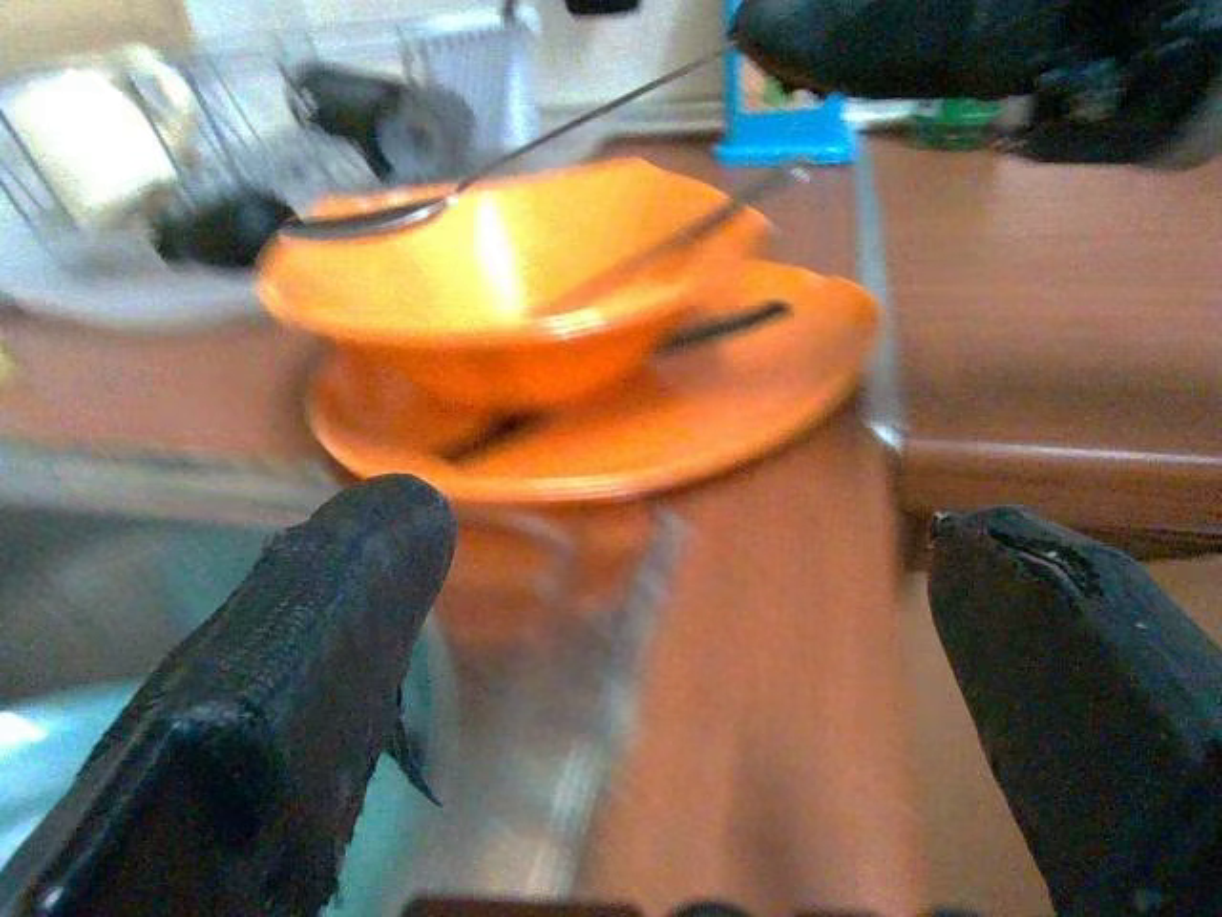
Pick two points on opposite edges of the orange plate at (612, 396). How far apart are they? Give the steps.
Physical size ~ 20.2 cm
Opposite edges: (337, 459), (874, 337)
Size in pixels = sqrt((874 - 337)**2 + (459 - 337)**2) = 551 px
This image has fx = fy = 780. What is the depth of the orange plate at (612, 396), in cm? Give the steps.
Depth = focal length * physical size / size in pixels = 780 * 20.2 / 551 = 28.6 cm
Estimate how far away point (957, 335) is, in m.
0.335
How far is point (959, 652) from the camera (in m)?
0.091
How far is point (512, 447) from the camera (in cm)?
27.2
